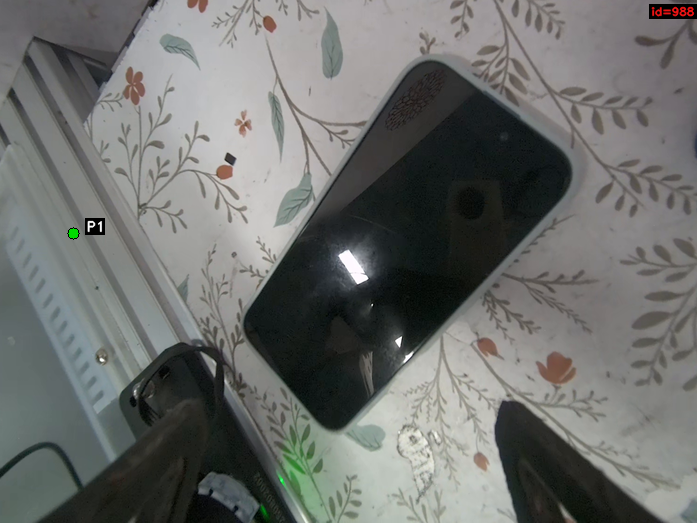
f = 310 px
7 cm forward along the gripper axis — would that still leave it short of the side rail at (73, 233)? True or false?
true
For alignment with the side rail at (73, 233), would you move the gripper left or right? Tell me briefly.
Horizontally, the side rail at (73, 233) is offset from the gripper to the left.
